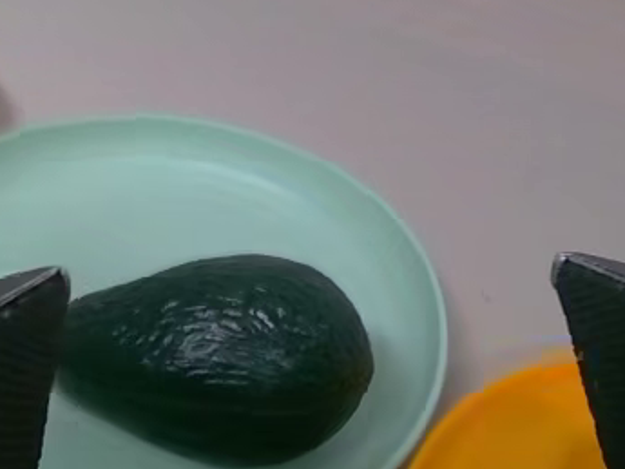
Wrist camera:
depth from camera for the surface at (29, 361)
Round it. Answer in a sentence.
The range from the camera to the surface at (29, 361) is 3 in.
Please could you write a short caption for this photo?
An avocado resting on a pale green plate.
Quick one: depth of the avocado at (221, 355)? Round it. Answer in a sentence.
The camera sees the avocado at (221, 355) at a depth of 7 in.
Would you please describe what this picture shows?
A dark green avocado lies on a pale green plate on a light surface, with part of an orange object at the lower right and dark gripper fingers at the left and right edges.
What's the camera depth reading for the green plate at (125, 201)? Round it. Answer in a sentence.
The green plate at (125, 201) is at a depth of 11 in.
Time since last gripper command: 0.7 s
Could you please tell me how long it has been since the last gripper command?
0.7 s
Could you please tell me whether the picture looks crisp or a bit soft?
A bit soft
